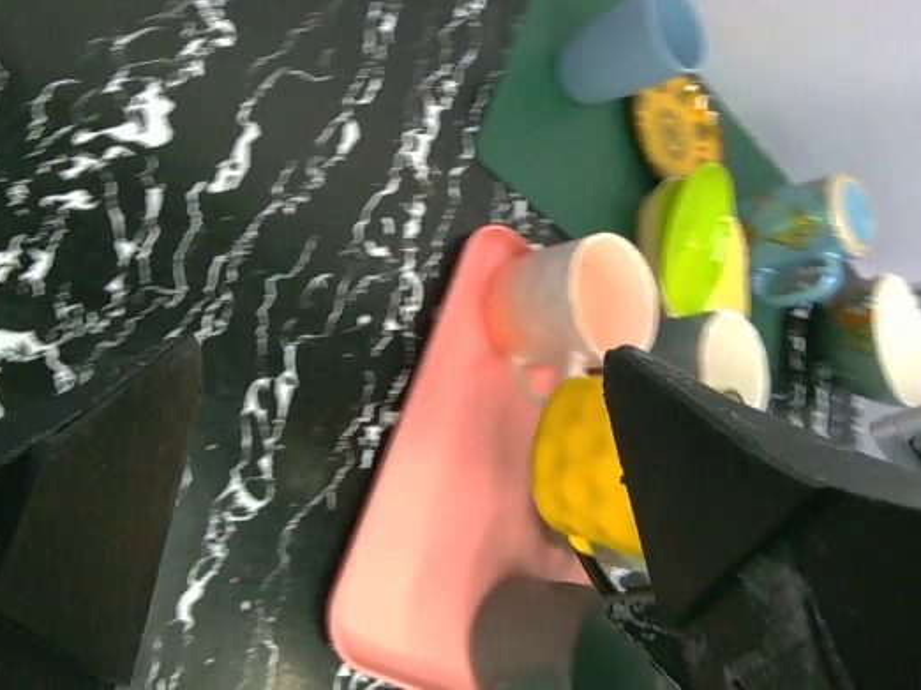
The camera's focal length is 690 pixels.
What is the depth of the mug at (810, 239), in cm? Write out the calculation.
True size ≈ 11.5 cm
Opposite edges: (801, 185), (822, 301)
Size in pixels = sqrt((822 - 801)^2 + (301 - 185)^2) = 118 px
Distance = focal length * true size / size in pixels = 690 * 11.5 / 118 = 67.2 cm
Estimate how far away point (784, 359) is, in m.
0.758
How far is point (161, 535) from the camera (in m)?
0.126
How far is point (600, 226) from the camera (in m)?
0.599
